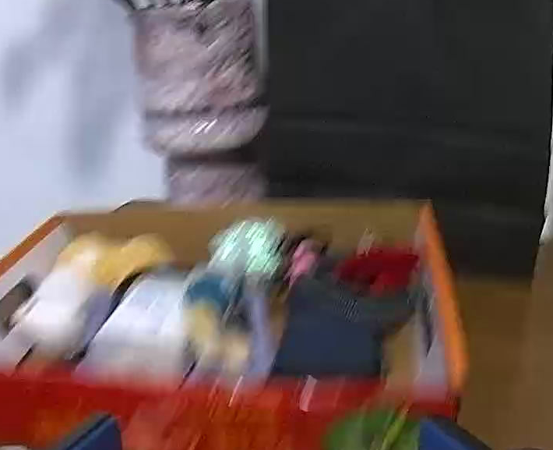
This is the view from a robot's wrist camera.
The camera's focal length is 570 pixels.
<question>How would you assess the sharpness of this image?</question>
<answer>The image is noticeably blurred, apparently by motion.</answer>
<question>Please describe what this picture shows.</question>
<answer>An open box with assorted colourful items inside stands in front of a mottled pinkish-grey object, a pale wall and a large dark surface.</answer>
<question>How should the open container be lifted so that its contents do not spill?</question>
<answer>Keep it level and support its base.</answer>
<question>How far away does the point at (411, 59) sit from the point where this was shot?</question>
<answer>Its depth is about 45.9 centimeters.</answer>
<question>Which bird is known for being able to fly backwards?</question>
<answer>The hummingbird.</answer>
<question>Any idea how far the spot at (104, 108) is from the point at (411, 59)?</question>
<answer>Close to 43.4 centimeters.</answer>
